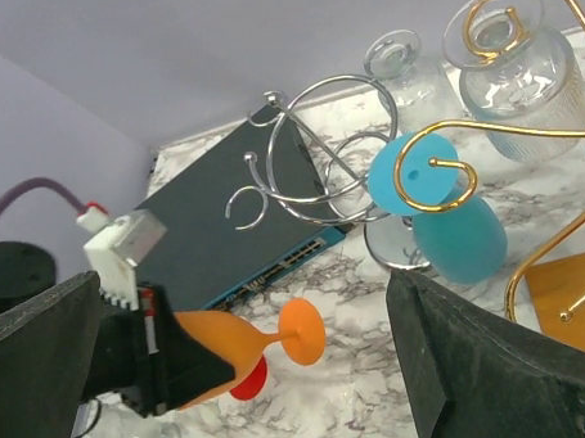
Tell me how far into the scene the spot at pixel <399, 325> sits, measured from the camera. About 147 millimeters from the camera.
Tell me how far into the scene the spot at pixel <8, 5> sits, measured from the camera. About 759 millimeters from the camera.
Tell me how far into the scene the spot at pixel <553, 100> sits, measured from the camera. About 304 millimeters from the camera.
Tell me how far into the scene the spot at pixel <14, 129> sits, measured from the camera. About 877 millimeters from the camera.
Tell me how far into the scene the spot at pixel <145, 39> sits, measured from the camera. About 797 millimeters from the camera.
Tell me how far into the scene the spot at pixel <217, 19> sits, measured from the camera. About 740 millimeters from the camera.
